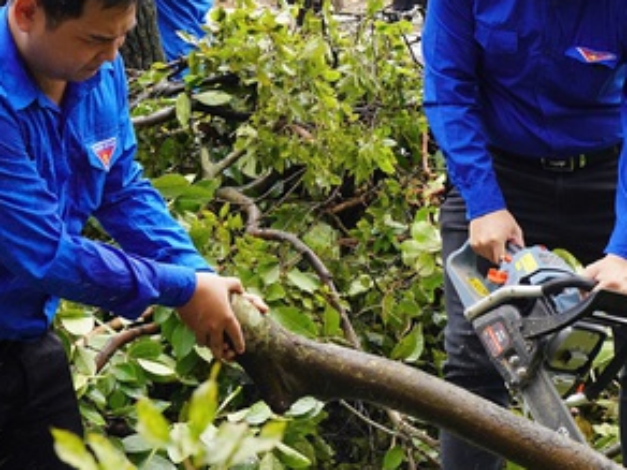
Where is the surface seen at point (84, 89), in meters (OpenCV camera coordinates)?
(-0.44, -0.28, 2.96)

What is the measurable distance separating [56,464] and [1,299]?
40 centimetres

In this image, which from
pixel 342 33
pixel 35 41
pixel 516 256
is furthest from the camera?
pixel 342 33

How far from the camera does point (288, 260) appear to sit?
459 cm

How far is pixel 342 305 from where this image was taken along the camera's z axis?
449 cm

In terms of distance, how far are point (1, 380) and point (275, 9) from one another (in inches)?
101

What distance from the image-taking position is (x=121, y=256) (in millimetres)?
2936

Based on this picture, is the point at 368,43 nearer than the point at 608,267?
No

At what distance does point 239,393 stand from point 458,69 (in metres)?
1.07

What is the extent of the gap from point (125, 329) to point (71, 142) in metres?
1.33

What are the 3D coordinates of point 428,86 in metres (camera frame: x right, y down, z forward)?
(0.29, -0.37, 3.81)

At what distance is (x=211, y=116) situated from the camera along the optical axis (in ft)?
16.7

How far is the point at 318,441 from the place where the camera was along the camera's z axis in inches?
169

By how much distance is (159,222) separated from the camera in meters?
3.24

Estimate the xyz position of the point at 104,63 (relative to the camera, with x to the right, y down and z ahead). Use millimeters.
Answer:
(-389, -319, 2844)

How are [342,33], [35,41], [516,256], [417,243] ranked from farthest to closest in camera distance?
1. [342,33]
2. [417,243]
3. [516,256]
4. [35,41]

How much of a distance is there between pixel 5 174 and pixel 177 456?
49.1 inches

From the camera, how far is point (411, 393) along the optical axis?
3062 millimetres

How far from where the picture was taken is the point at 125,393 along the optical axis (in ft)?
13.4

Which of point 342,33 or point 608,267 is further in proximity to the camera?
point 342,33

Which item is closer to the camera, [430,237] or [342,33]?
[430,237]

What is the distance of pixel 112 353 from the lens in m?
4.10

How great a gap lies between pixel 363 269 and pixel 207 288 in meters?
1.83
